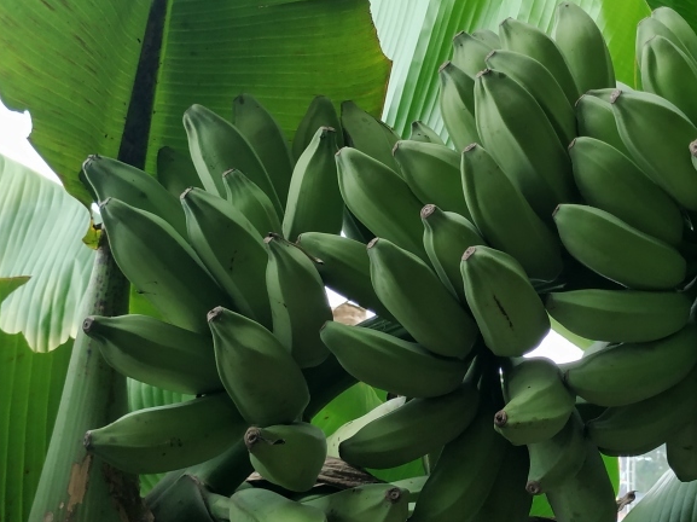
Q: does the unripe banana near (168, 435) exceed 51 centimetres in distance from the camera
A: Yes.
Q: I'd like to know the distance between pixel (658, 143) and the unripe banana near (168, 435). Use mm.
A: 437 millimetres.
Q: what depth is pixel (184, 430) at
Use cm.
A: 86.7 centimetres.
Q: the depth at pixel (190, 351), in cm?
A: 88.5 centimetres.
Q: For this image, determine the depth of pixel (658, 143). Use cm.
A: 90.2 centimetres.
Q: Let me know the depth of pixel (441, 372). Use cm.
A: 89.9 centimetres.
